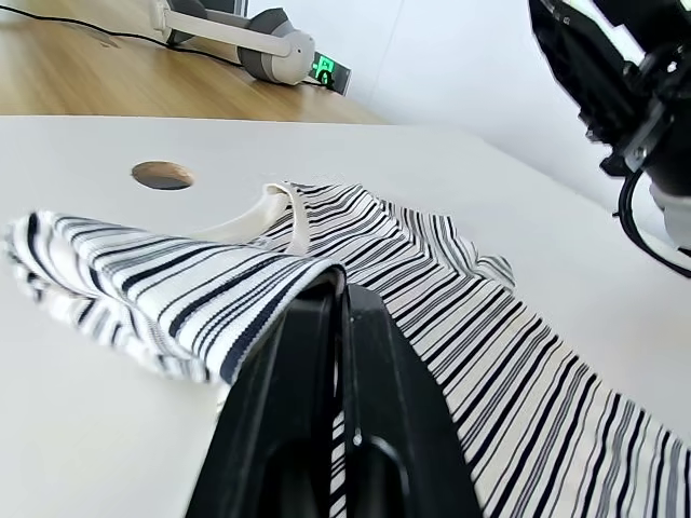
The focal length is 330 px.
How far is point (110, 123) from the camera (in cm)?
31.4
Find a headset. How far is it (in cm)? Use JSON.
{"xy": [274, 51], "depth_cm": 55.9}
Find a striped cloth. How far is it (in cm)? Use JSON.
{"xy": [557, 445], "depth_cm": 20.1}
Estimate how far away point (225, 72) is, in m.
0.559
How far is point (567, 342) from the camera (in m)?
0.282
